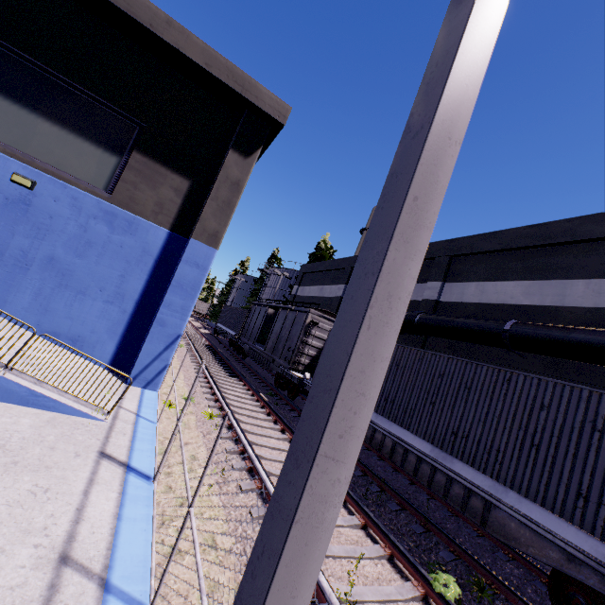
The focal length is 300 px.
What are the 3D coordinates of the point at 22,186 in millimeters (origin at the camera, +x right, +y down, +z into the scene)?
(-7876, -3254, 8500)

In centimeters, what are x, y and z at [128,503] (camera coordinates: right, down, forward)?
(-257, 296, 445)

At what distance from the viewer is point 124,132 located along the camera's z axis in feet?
31.5

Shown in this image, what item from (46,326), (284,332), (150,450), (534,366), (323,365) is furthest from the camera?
(284,332)

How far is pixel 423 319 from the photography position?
14.0 meters

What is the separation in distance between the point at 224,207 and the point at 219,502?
8.55m

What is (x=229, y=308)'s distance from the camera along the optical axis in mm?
35188

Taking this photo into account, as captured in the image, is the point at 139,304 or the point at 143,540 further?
the point at 139,304

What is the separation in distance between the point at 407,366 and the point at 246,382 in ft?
28.3

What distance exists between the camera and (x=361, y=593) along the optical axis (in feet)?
14.1

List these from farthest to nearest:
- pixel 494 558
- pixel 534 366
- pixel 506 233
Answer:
1. pixel 506 233
2. pixel 534 366
3. pixel 494 558

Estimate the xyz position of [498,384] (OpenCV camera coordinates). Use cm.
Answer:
(459, 192, 709)

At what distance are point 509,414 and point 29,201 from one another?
13524 mm

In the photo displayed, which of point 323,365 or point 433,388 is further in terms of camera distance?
point 433,388

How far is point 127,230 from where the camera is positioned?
31.6 ft

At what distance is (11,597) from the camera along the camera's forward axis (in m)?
2.76

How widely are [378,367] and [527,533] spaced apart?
7178mm

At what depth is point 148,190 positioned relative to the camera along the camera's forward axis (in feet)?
32.3

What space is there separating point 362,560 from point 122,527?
3.83m

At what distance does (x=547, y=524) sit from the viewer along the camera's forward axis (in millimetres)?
5340

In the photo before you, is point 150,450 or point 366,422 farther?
point 150,450

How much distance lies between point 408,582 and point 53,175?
12.7 m

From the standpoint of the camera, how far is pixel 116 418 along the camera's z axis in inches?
273
